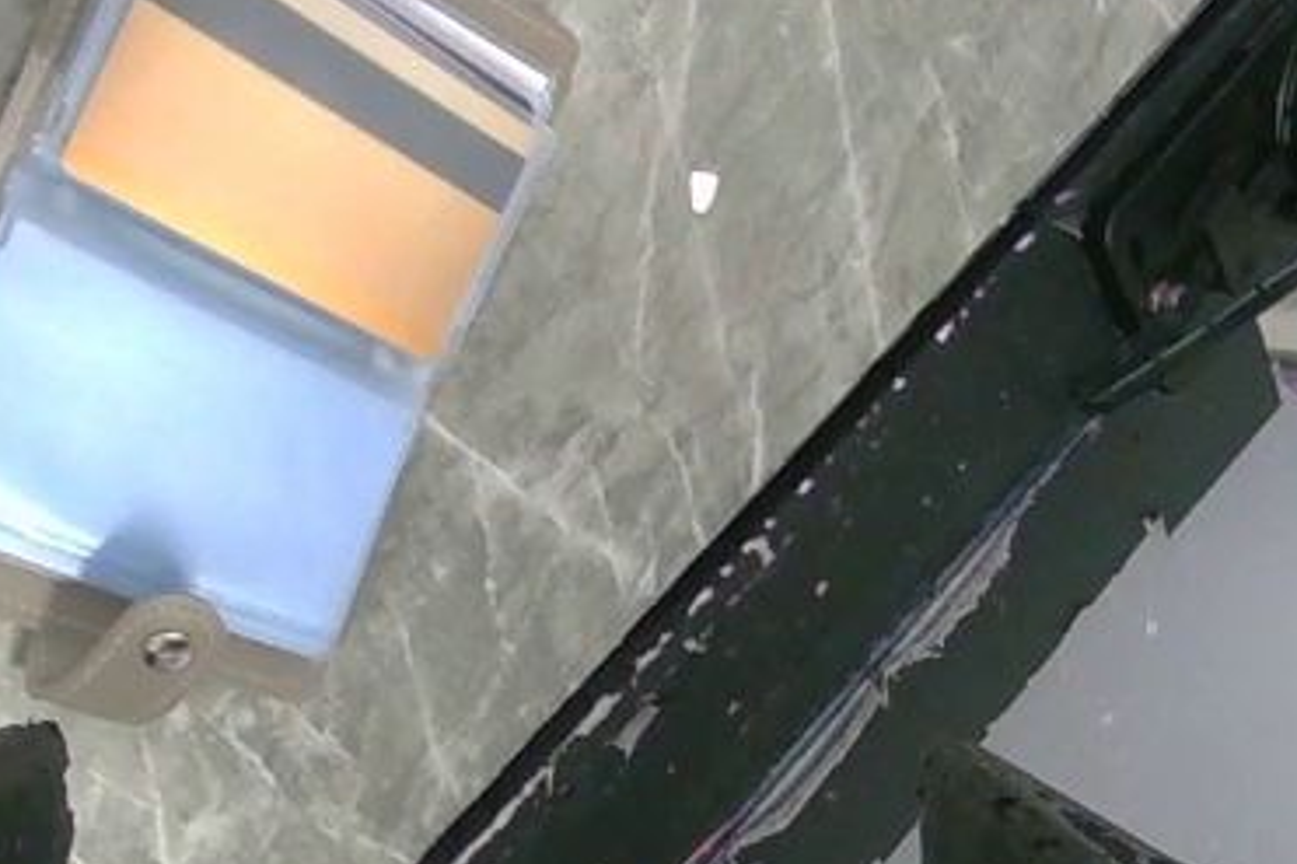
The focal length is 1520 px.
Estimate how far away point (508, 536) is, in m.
0.358
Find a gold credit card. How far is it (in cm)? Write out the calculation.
Pixel: (277, 131)
Endpoints: (119, 34), (493, 231)
Apparent size = √((493 - 119)² + (231 - 34)²) = 423 px
Actual size ≈ 8.4 cm
Distance from the camera = focal length × actual size / apparent size = 1520 × 8.4 / 423 = 30.2 cm
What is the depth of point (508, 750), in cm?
37.3
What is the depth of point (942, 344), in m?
0.418
